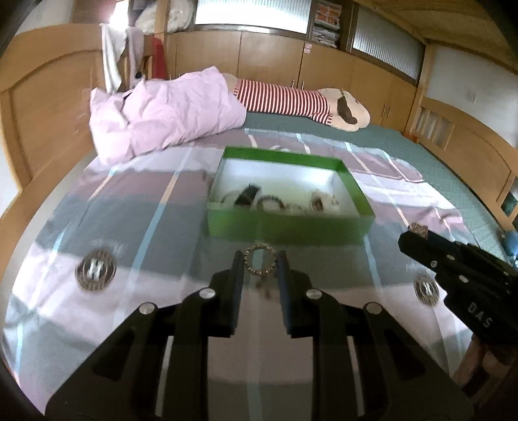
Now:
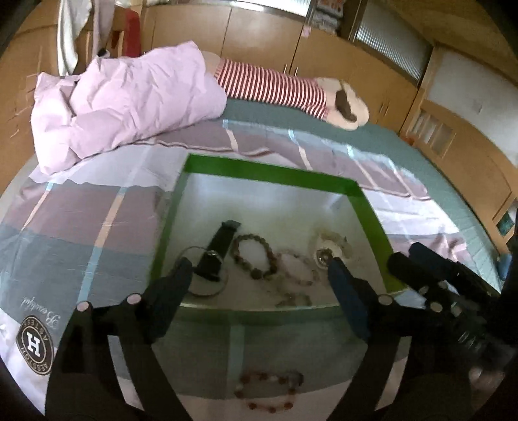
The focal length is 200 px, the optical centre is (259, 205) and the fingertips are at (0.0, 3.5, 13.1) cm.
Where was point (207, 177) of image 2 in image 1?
[238, 162]
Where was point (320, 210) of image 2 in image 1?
[319, 183]
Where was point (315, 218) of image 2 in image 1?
[315, 187]
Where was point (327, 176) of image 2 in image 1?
[322, 157]
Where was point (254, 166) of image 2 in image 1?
[269, 152]
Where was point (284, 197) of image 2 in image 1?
[292, 173]
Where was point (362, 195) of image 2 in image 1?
[347, 170]
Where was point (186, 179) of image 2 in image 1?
[224, 163]
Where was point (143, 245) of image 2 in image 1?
[198, 199]
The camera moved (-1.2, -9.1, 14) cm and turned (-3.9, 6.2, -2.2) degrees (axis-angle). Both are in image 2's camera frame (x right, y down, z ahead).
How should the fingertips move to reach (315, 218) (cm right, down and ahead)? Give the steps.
Same point in image 1: (315, 187)
Lens distortion: small
Without the rotation = (315, 187) rotated by (3.9, -6.2, 2.2) degrees = (294, 175)
Disparity in y = 175 - 218 = -43 px
Pixels from centre = 175 - 205 = -30 px
Depth = (focal length * move down - pixels from centre * move ahead) / disparity = (200 * (-9.1) - (-30) * 14) / (-43) = (-1820 - (-420)) / (-43) = -1400 / (-43) = 32.6 cm
Right of the camera ~ 9.4 cm
Down from the camera ~ 2.0 cm
Offset = (right, down, depth) - fingertips = (9.4, 2.0, 32.6) - (0.0, 3.5, 13.1) = (9.4, -1.5, 19.5) cm
Between the fingers? no
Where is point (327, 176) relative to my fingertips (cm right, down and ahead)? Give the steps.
Same point in image 1: (322, 157)
Lens distortion: too large to triangulate
Estimated depth ~ 30.2 cm
Right of the camera ~ 10.9 cm
Down from the camera ~ -4.8 cm
Offset = (right, down, depth) - fingertips = (10.9, -4.8, 30.2) - (0.0, 3.5, 13.1) = (10.9, -8.3, 17.1) cm
Between the fingers? no
